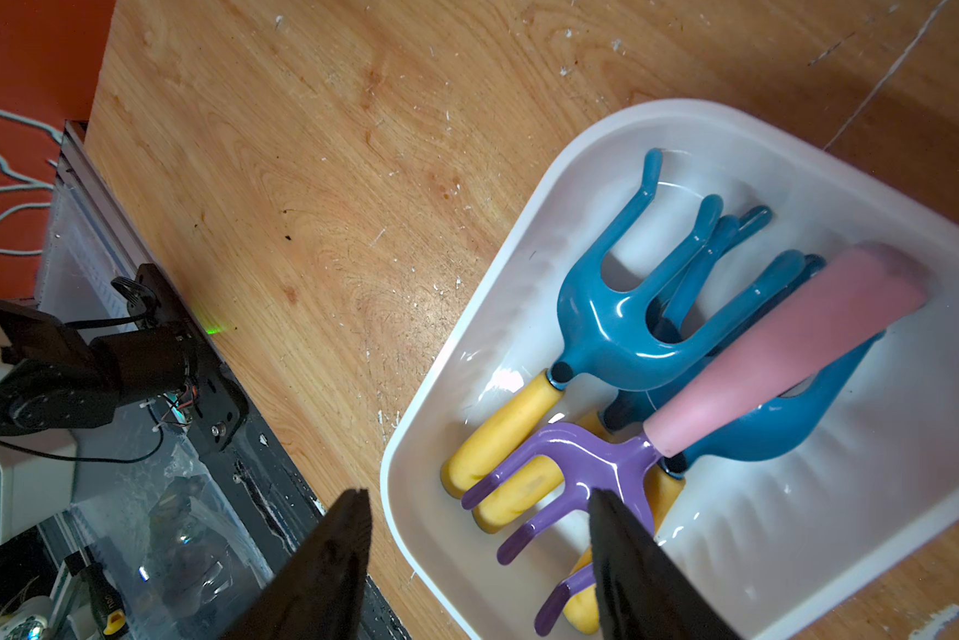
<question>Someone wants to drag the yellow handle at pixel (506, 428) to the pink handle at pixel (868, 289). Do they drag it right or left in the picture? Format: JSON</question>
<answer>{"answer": "right"}</answer>
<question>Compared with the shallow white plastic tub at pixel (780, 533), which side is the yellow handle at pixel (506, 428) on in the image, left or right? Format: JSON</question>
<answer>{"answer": "left"}</answer>
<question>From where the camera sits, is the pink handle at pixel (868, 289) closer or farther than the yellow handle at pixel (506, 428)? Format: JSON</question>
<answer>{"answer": "closer"}</answer>
